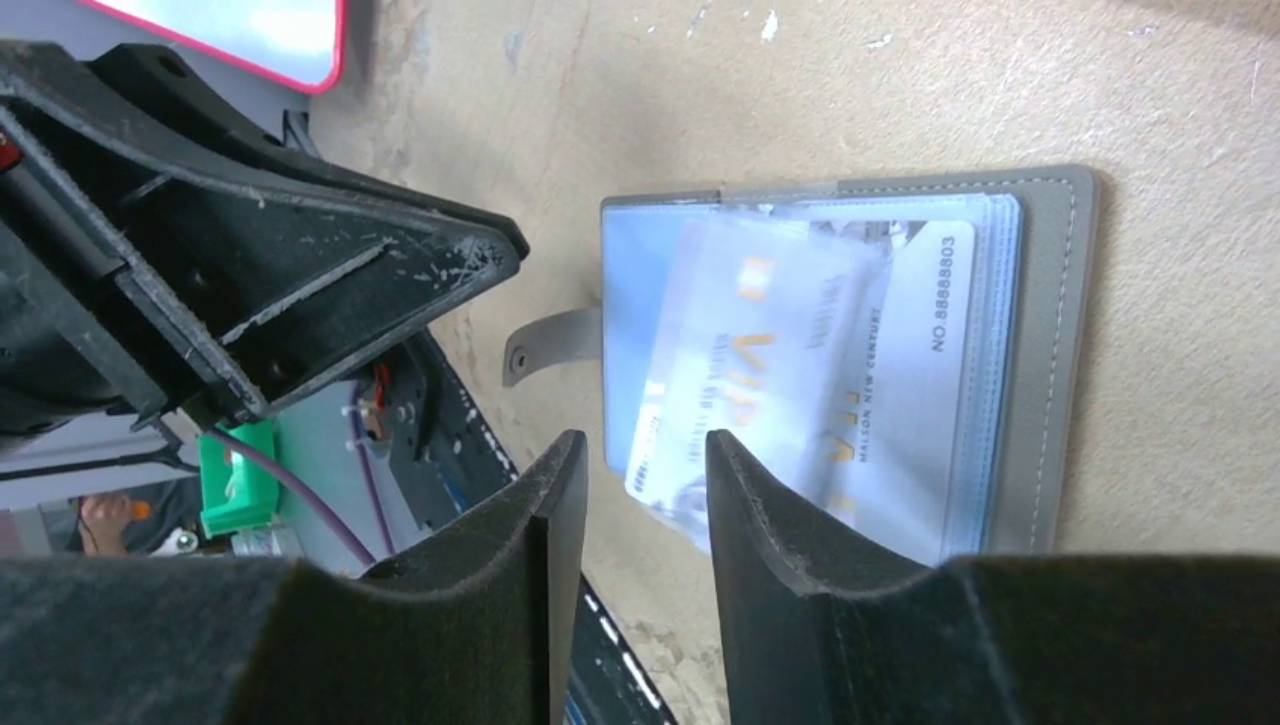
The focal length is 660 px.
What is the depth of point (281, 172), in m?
0.19
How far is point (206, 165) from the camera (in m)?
0.16
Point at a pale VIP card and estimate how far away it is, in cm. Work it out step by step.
Position in the image: (904, 363)
Edges: (844, 380), (961, 394)
Span in the image = sqrt((961 - 844)^2 + (394 - 380)^2) = 118 px
True span: about 2.8 cm
Distance = focal length * true span / span in the image = 660 * 2.8 / 118 = 15.7 cm
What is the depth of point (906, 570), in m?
0.07
